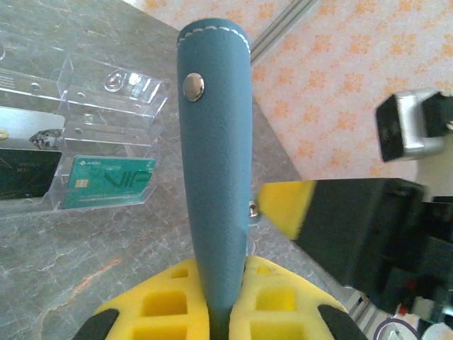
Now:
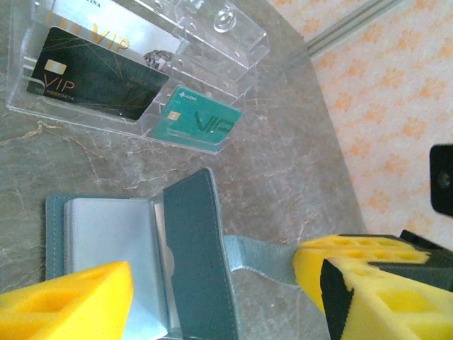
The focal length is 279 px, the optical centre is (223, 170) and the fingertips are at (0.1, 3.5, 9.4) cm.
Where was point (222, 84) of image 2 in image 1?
[131, 138]
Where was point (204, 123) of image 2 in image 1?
[118, 180]
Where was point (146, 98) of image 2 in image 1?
[45, 176]
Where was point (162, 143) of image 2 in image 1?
[79, 210]
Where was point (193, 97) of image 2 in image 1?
[96, 162]
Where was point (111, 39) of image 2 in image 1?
out of view
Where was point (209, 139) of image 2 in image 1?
[130, 192]
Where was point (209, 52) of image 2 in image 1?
[107, 112]
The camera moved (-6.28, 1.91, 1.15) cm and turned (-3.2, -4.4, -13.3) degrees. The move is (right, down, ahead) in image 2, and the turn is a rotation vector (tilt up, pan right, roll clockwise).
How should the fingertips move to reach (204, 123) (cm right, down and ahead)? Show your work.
Match in image 1: (118, 180)
Lens distortion: small
With the camera's turn undone = (118, 180) rotated by (3.2, 4.4, 13.3) degrees = (144, 143)
Shift in x = 144 - 204 = -60 px
Pixels from centre = 144 - 223 = -79 px
Depth = (focal length * move right - pixels from centre * move ahead) / shift = (279 * (-6.28) - (-79) * 1.15) / (-60) = (-1752.12 - (-90.85)) / (-60) = -1661.27 / (-60) = 27.7 cm
Right of the camera = (x - centre x) * depth / focal length = (204 - 223) * 27.7 / 279 = -1.9 cm
Down from the camera = (y - centre y) * depth / focal length = (123 - 170) * 27.7 / 279 = -4.7 cm
Offset = (right, down, depth) - fingertips = (-1.9, -4.7, 27.7) - (0.1, 3.5, 9.4) = (-2.0, -8.2, 18.3) cm
Between the fingers? no
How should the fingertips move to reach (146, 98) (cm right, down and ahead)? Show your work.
Match in image 1: (45, 176)
Lens distortion: small
With the camera's turn undone = (45, 176) rotated by (3.2, 4.4, 13.3) degrees = (78, 124)
Shift in x = 78 - 146 = -68 px
Pixels from centre = 78 - 223 = -145 px
Depth = (focal length * move right - pixels from centre * move ahead) / shift = (279 * (-6.28) - (-145) * 1.15) / (-68) = (-1752.12 - (-166.75)) / (-68) = -1585.37 / (-68) = 23.3 cm
Right of the camera = (x - centre x) * depth / focal length = (146 - 223) * 23.3 / 279 = -6.4 cm
Down from the camera = (y - centre y) * depth / focal length = (98 - 170) * 23.3 / 279 = -6.0 cm
Offset = (right, down, depth) - fingertips = (-6.4, -6.0, 23.3) - (0.1, 3.5, 9.4) = (-6.5, -9.5, 13.9) cm
Between the fingers? no
